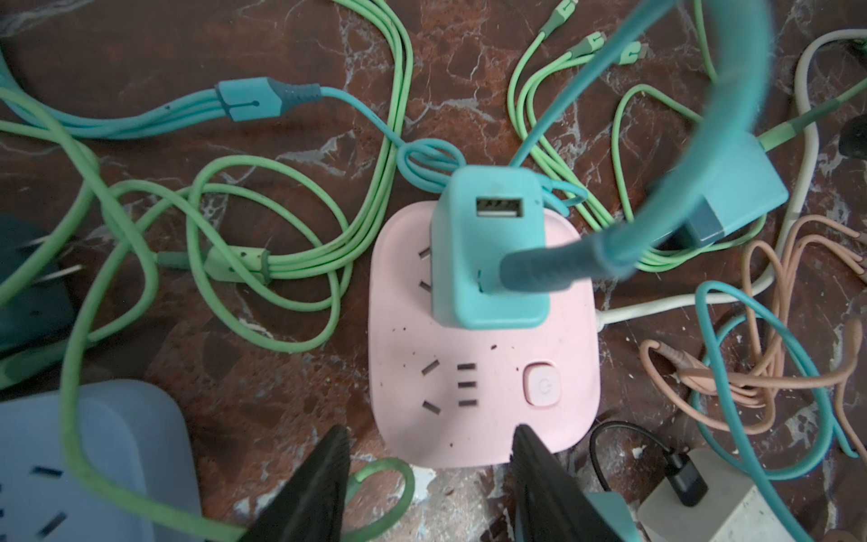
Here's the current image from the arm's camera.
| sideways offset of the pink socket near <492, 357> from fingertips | 1 inch right |
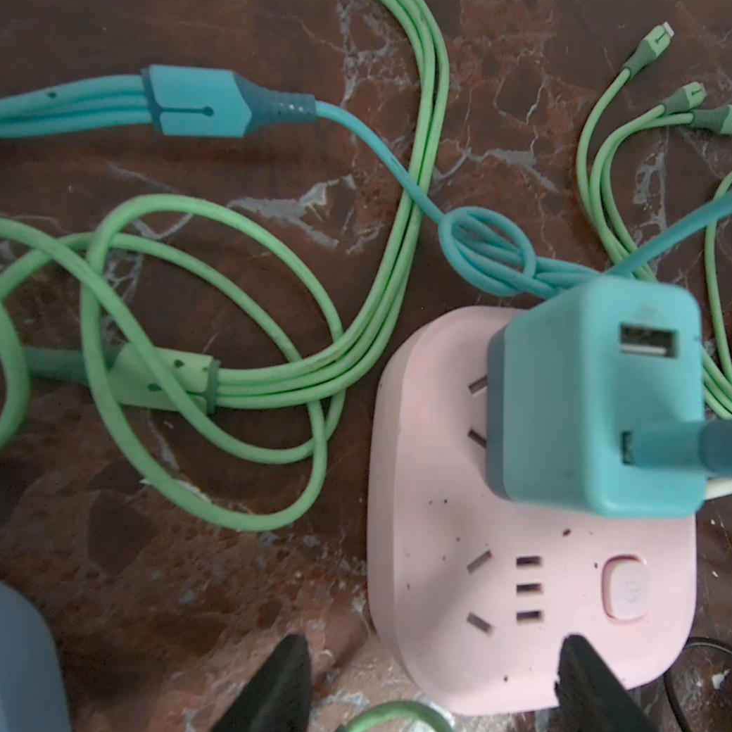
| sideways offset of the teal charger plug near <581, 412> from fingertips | 1 inch right |
